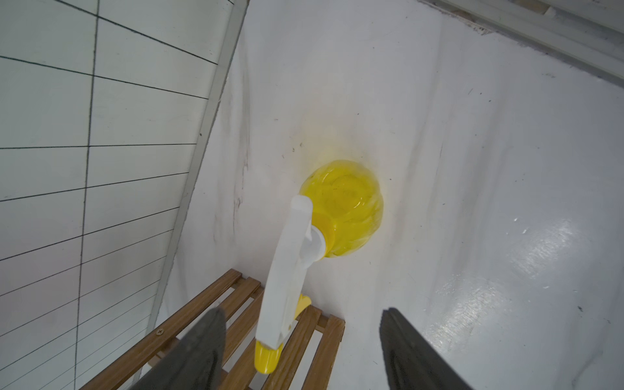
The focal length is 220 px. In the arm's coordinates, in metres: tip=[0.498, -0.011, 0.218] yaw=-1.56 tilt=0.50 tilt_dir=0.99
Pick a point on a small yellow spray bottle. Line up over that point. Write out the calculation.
Small yellow spray bottle: at (336, 207)
Going straight down, the gripper lands at: (353, 239)
Error right in the image ≈ -0.015 m
Error up in the image ≈ 0.024 m
Image right, in the arm's axes = (cos(yaw), sin(yaw)) = (cos(-1.56), sin(-1.56)) = (0.011, -1.000)
Image up, in the arm's axes = (-sin(yaw), cos(yaw)) = (1.000, 0.011)
Move = error right · image right + error up · image up = -0.015 · (0.011, -1.000) + 0.024 · (1.000, 0.011) = (0.024, 0.015) m
New position = tip + move = (0.498, -0.011) + (0.024, 0.015) = (0.522, 0.004) m
Distance to move = √(0.024² + 0.015²) = 0.028 m
Lined up before moving (within 0.02 m)? 0.028 ≥ 0.02, so no
